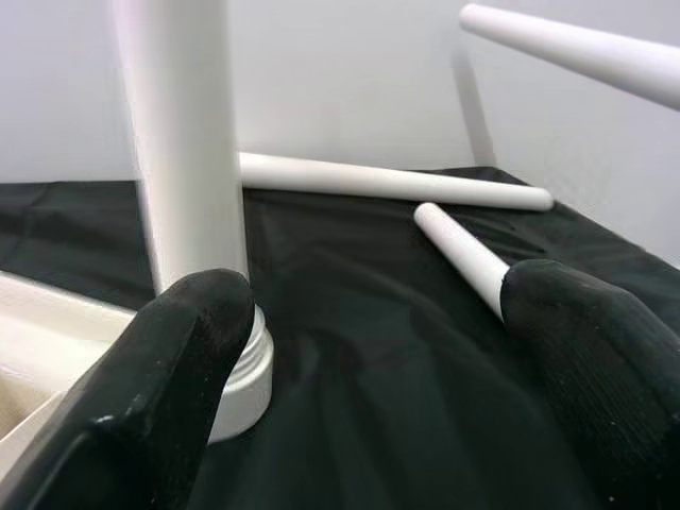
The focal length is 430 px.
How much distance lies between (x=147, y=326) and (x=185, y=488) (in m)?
0.027

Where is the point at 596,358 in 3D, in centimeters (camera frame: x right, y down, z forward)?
(4.0, 1.7, 6.8)

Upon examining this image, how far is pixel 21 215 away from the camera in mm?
377

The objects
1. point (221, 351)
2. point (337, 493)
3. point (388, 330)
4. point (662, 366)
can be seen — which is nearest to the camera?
point (662, 366)

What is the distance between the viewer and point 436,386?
258mm

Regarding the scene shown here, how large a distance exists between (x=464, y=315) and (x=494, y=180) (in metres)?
0.340

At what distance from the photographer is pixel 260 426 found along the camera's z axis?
227 millimetres

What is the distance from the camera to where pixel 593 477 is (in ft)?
0.232

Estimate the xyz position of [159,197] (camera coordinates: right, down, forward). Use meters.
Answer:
(-0.074, -0.023, 0.171)

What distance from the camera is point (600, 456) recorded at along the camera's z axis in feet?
0.224

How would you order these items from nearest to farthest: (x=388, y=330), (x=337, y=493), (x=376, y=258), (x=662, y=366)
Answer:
(x=662, y=366) → (x=337, y=493) → (x=388, y=330) → (x=376, y=258)

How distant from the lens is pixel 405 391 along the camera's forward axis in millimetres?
253

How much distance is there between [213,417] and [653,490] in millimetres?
71

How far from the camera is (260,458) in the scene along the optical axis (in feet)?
0.697

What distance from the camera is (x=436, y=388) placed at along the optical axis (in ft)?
0.843

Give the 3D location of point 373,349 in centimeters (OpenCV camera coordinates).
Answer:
(1.8, 6.2, 28.2)

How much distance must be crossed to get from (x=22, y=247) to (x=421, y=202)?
36.8 cm

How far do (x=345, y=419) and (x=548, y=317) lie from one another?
176 millimetres

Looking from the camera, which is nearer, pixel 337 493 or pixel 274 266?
pixel 337 493

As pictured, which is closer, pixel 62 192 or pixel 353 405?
pixel 353 405

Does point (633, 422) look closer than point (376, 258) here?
Yes

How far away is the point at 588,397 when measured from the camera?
0.228ft

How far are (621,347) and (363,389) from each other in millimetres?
203
